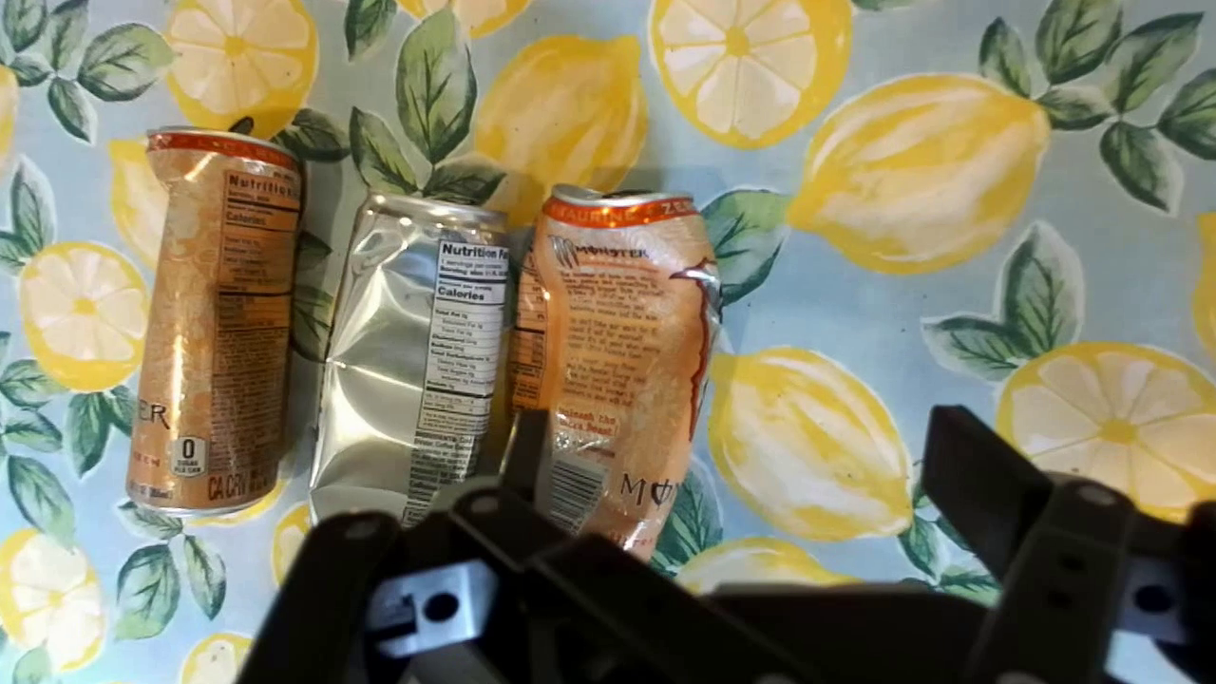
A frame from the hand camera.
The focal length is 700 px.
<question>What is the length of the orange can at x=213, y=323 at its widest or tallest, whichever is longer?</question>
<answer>around 6.0 inches</answer>
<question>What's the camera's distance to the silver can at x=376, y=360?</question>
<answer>around 10.4 inches</answer>
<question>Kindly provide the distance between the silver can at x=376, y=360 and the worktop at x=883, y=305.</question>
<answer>around 7.7 inches</answer>
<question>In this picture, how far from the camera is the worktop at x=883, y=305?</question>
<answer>around 10.6 inches</answer>
